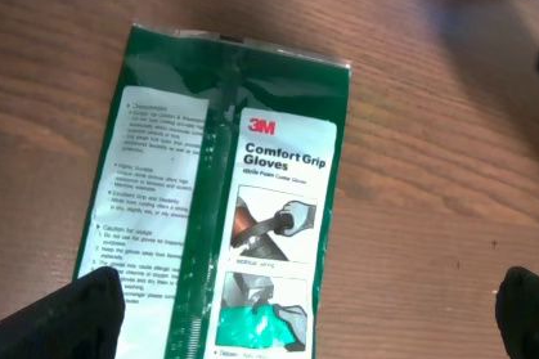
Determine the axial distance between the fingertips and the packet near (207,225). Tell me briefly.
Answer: About 11.5 cm, forward only.
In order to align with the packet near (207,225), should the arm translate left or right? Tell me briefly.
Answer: Left, I think.
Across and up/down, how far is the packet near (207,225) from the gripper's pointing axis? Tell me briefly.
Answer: Go 5.4 cm to the left and 7.0 cm down.
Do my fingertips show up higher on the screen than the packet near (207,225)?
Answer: No.
